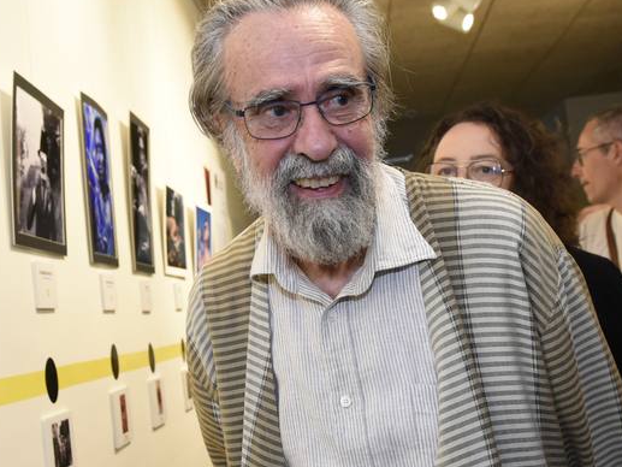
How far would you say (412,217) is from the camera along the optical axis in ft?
5.77

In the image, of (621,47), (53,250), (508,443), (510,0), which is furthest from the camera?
(621,47)

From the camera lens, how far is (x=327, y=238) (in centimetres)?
168

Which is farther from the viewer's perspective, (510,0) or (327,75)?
(510,0)

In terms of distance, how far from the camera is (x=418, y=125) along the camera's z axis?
47.1 ft

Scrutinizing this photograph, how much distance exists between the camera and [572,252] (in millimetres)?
2464

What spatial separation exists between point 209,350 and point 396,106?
2.25ft

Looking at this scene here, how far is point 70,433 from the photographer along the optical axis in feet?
8.76

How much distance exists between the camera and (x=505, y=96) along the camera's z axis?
488 inches

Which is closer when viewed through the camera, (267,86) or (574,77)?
(267,86)

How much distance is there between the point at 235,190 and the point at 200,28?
24.4ft

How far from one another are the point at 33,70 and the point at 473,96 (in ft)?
31.4

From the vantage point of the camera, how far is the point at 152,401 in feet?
12.7

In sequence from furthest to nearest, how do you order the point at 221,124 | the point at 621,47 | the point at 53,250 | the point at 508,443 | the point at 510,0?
the point at 621,47 → the point at 510,0 → the point at 53,250 → the point at 221,124 → the point at 508,443

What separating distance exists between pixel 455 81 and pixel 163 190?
7.12 meters

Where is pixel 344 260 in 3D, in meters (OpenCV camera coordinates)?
(0.06, 0.05, 1.72)

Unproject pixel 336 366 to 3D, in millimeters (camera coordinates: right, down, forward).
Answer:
(41, 225, 1681)

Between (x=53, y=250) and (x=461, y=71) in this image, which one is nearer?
(x=53, y=250)

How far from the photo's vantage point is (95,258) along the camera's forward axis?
3.24 m

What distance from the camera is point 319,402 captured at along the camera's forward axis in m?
1.67

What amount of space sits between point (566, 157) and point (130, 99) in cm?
194

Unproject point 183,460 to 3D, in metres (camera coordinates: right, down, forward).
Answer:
(-0.57, 1.00, 4.33)

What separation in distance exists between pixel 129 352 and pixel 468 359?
2253 millimetres
